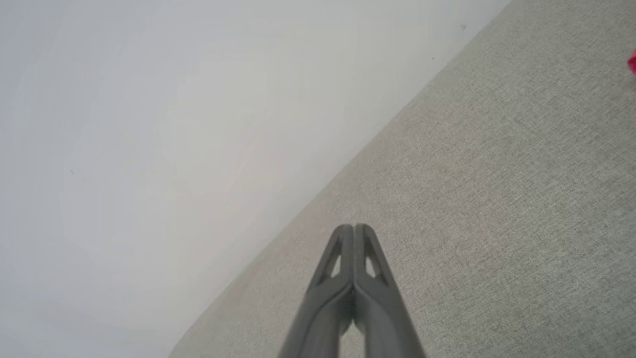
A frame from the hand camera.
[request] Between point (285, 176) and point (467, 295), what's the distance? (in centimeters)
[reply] 44.9
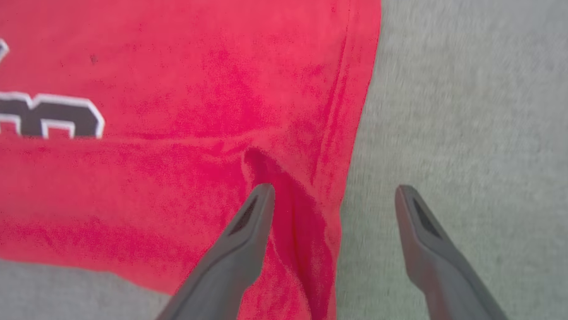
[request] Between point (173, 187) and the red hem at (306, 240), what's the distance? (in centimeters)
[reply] 6.5
